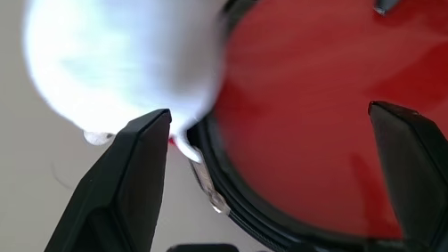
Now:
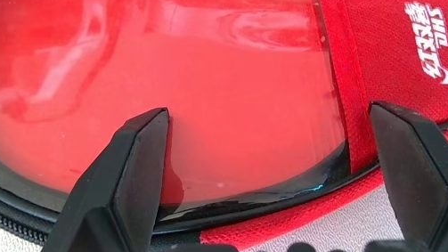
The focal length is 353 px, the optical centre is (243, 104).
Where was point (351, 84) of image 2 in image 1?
out of view
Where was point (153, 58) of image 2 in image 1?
hidden
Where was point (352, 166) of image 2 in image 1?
out of view
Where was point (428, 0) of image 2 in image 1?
out of view
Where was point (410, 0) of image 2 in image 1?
out of view
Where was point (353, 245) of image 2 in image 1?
out of view
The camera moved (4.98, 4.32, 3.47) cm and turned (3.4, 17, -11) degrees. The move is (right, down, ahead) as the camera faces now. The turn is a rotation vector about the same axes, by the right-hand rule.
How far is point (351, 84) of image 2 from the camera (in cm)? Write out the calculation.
In image 1: out of view, so can't triangulate
Depth ≈ 13.8 cm
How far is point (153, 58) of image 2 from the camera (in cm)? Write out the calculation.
In image 1: hidden, so can't triangulate
Depth ≈ 14.3 cm
